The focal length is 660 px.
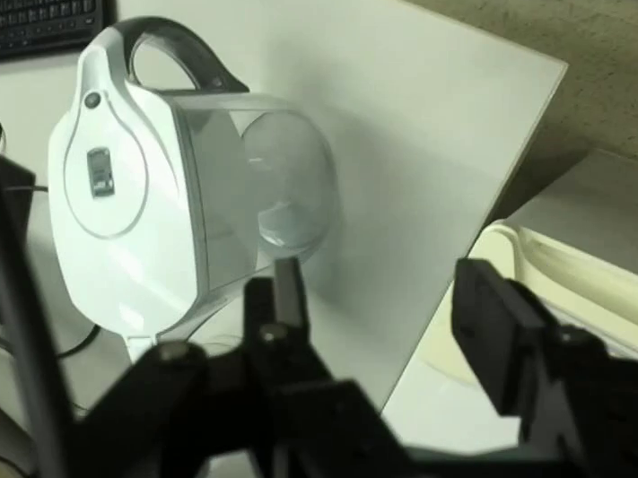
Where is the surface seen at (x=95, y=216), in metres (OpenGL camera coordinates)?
(-0.166, 0.017, -0.476)

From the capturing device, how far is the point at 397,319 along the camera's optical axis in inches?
25.80

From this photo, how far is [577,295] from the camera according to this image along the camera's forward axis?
1.472ft

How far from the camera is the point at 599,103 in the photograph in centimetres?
125.4

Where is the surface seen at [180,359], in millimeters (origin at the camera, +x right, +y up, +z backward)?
(-24, -21, -115)

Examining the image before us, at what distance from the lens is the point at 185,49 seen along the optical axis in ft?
1.851

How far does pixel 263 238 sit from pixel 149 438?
19.58 inches

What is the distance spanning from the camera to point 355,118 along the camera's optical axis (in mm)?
645

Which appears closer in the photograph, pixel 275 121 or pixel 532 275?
pixel 532 275

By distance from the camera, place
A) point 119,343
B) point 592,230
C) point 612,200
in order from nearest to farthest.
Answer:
point 592,230, point 612,200, point 119,343

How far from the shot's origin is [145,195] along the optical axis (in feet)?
1.468

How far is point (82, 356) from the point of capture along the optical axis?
3.047 feet

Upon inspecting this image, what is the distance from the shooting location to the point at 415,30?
0.606 metres

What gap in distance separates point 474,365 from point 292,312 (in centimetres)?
5.1

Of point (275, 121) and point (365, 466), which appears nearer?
point (365, 466)

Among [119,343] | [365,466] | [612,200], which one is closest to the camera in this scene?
[365,466]

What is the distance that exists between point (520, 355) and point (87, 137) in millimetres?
412

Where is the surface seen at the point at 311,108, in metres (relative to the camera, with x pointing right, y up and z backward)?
(-0.008, 0.132, -0.667)

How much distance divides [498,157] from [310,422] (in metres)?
0.523

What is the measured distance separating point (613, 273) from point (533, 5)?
965mm

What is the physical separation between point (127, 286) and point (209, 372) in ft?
1.250

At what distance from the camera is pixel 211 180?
483 millimetres

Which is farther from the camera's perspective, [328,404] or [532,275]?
[532,275]
